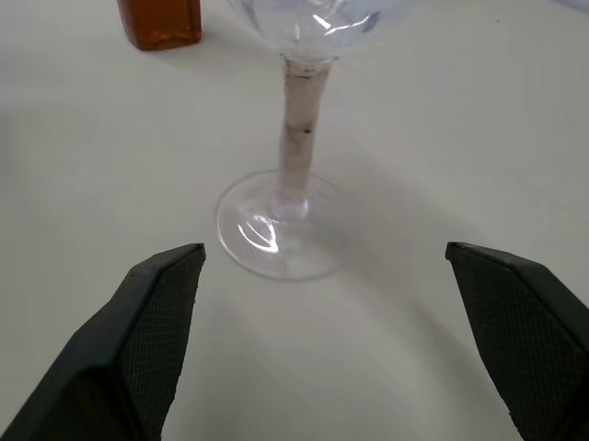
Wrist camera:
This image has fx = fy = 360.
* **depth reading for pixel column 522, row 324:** 7.0 centimetres.
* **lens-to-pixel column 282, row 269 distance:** 15.5 centimetres.
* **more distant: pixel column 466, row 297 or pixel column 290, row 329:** Pixel column 290, row 329.
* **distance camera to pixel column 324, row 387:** 11.7 centimetres.
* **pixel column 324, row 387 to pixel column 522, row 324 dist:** 6.7 centimetres.
